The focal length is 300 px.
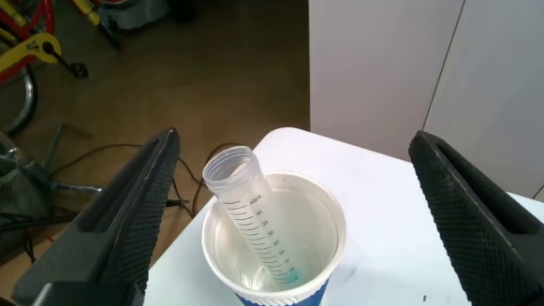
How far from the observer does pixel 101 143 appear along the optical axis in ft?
5.318

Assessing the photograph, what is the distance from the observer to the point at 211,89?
186.4 cm

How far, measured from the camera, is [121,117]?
1769 mm

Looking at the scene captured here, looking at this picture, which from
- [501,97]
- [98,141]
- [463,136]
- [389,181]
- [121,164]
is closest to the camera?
[389,181]

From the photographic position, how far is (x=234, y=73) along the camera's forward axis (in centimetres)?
196.8

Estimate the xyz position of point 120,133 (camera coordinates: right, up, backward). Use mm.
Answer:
(-847, 110, -1668)

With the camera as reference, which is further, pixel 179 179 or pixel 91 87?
pixel 91 87

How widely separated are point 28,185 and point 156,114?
75.9 centimetres

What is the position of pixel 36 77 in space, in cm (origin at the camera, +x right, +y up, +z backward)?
(-181.2, 58.5, -227.1)

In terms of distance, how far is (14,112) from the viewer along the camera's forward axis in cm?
193.9

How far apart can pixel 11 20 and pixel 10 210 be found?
1.425 m

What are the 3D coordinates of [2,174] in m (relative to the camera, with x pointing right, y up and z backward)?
(-1.029, -0.082, -1.125)

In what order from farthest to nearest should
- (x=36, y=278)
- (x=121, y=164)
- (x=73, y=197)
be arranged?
1. (x=121, y=164)
2. (x=73, y=197)
3. (x=36, y=278)

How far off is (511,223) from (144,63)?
2474 mm

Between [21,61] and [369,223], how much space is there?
2286 millimetres

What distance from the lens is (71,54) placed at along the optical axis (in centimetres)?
248.4

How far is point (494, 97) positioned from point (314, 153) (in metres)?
0.855

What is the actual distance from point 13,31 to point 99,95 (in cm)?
60.7

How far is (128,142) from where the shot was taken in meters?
1.600

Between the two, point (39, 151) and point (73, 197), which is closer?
point (73, 197)

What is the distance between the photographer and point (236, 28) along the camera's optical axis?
2457mm

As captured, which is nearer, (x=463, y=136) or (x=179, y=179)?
(x=463, y=136)

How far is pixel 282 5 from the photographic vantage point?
2693mm
